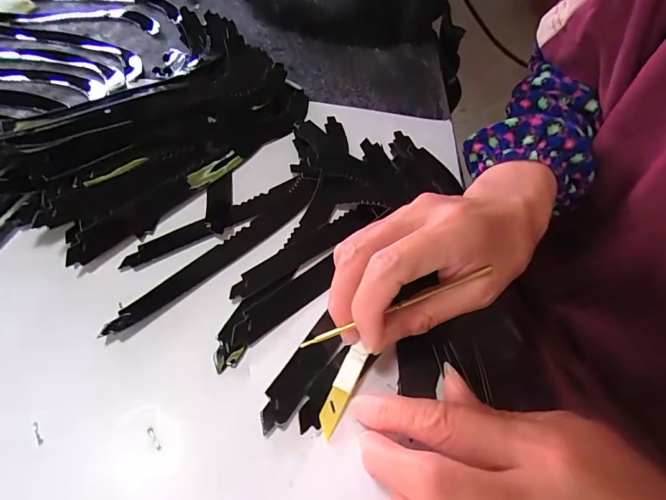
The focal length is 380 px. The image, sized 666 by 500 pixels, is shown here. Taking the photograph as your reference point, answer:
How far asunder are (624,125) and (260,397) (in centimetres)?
27.3

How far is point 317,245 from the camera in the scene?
25.2cm

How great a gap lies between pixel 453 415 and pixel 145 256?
0.640 ft

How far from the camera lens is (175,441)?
175 mm

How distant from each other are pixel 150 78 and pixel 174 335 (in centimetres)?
28.2

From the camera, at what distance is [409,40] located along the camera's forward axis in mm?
447

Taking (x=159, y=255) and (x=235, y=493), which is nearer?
(x=235, y=493)

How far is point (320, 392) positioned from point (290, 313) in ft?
0.16

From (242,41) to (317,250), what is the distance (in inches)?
8.91

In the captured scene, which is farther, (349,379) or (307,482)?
(349,379)

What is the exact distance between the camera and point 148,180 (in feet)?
0.83

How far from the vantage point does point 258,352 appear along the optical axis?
20.5 centimetres

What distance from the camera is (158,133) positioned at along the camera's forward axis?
259 millimetres

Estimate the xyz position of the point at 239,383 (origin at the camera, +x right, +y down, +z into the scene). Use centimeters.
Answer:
(-5.0, 7.0, 19.4)

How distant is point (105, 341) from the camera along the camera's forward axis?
0.20 m

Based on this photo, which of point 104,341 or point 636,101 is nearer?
point 104,341

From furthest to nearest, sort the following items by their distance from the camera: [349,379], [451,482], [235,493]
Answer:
1. [349,379]
2. [235,493]
3. [451,482]

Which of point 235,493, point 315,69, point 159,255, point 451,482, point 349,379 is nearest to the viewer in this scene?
point 451,482

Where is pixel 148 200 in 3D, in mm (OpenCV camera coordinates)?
(-128, -34, 250)

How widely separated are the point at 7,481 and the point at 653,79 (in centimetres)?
38.5

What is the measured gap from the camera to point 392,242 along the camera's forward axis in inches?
7.23

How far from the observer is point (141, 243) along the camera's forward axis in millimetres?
241

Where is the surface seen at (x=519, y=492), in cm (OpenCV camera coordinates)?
(6.6, 8.7, 14.1)
